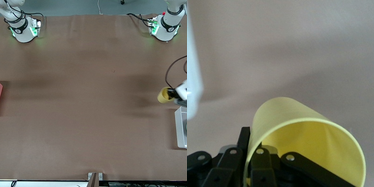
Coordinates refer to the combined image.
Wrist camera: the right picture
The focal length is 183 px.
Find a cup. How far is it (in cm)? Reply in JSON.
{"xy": [307, 142], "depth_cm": 18.7}
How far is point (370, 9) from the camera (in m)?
0.326
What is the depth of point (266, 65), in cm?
31.3
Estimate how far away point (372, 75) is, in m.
0.342
